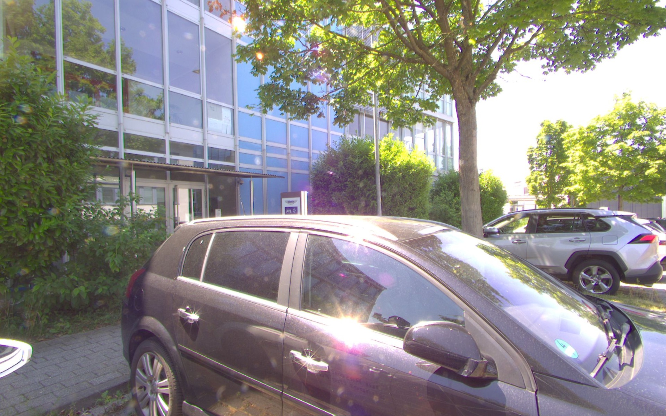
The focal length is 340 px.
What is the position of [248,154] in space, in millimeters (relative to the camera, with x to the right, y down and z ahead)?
(-2988, -2005, 11940)

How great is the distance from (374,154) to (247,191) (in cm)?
454

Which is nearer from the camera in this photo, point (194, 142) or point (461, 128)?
point (461, 128)

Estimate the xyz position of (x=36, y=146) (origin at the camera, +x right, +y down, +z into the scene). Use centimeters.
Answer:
(-354, -77, 406)

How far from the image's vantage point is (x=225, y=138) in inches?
440

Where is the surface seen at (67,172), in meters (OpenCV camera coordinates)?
(-3.43, -0.52, 4.40)

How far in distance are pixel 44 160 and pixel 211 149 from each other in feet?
23.8

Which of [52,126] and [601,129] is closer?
[52,126]

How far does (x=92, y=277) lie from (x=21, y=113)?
2223 mm

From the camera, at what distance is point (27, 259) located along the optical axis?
4269 mm

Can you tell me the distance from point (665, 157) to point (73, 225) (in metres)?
26.0

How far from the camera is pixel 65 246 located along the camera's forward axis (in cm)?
448

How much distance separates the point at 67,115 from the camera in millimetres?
4930

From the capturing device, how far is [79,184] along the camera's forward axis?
476cm

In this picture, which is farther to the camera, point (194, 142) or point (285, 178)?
point (285, 178)

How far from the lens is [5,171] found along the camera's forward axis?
12.3ft

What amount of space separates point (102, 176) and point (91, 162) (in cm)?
46

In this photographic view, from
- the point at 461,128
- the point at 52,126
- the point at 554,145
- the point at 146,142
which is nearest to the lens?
the point at 52,126

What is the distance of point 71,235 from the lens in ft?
14.5

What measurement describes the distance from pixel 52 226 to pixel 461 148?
5.53 metres

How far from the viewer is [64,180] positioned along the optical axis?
14.5 feet

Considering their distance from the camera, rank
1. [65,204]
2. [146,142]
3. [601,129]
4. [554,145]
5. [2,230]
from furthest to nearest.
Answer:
[554,145] → [601,129] → [146,142] → [65,204] → [2,230]

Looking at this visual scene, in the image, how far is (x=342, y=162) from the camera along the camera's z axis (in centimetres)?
1121
